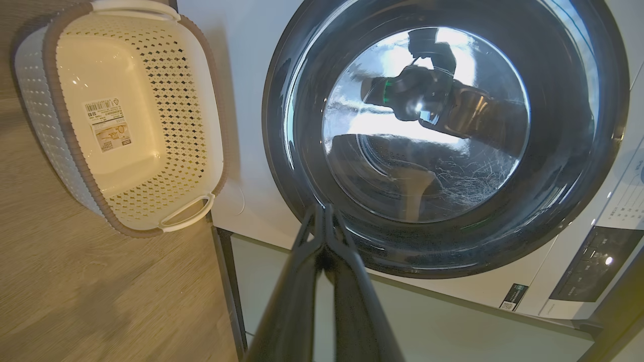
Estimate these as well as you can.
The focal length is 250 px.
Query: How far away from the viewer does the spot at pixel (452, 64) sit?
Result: 346 mm
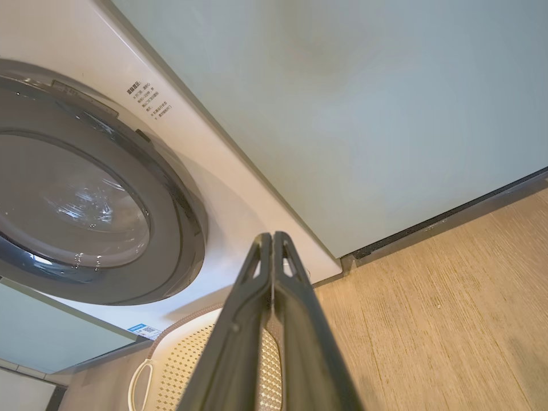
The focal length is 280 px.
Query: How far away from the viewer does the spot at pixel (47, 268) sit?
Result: 525 mm
